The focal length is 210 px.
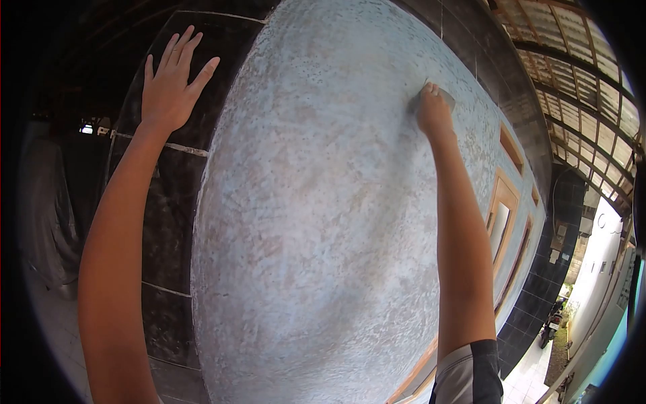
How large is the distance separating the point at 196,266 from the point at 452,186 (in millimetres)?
422

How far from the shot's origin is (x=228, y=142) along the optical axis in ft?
0.876

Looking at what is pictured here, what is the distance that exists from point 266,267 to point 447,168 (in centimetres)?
33.6

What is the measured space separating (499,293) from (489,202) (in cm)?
92.4

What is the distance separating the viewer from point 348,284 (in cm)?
41.4

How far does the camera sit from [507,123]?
0.627 meters

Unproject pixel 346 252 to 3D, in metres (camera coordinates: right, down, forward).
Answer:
(0.023, 0.088, 0.392)

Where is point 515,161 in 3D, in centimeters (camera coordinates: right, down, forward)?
(94.5, -23.3, 74.7)

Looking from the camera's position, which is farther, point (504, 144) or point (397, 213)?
point (504, 144)

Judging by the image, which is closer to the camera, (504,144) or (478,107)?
(478,107)

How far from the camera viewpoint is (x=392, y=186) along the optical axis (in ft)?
1.325

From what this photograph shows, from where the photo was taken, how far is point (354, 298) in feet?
1.409

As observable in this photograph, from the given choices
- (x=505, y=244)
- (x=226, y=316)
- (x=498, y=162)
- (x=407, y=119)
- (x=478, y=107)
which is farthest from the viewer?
(x=505, y=244)

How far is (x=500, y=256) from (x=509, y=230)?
15.1 cm

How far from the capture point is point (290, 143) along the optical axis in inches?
12.09

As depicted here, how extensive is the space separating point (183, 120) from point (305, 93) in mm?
192

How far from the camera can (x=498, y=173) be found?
0.620m

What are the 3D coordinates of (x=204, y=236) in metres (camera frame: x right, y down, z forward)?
(-0.204, 0.047, 0.278)

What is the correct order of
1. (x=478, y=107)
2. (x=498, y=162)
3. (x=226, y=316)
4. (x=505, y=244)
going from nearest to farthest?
(x=226, y=316) → (x=478, y=107) → (x=498, y=162) → (x=505, y=244)

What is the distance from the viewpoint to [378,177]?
1.259 ft

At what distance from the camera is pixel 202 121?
9.51 inches

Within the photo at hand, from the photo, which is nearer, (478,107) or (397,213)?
(397,213)

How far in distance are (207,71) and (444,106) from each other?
1.337 feet
